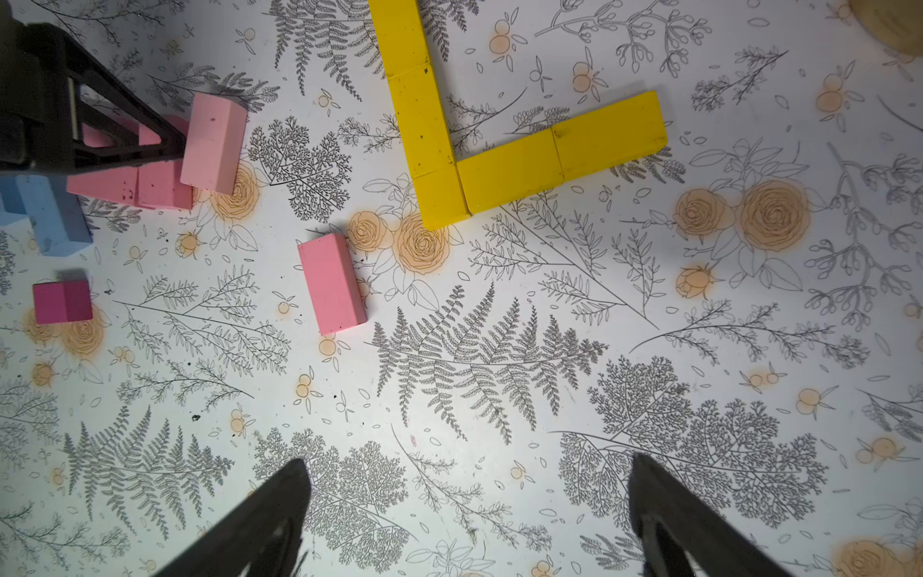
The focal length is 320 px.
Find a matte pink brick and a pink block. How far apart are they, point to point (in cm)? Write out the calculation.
Matte pink brick: pixel (161, 191), depth ≈ 23.5 cm
Pink block: pixel (325, 255), depth ≈ 22.0 cm
Difference in the image plane ≈ 13.3 cm
Depth difference = 23.5 − 22.0 = 1.5 cm
Distance = √(difference in the image plane² + depth difference²) = √(13.3² + 1.5²) = 13.4 cm
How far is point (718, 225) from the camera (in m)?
0.20
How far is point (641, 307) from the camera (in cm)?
20.7
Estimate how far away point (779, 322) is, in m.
0.20
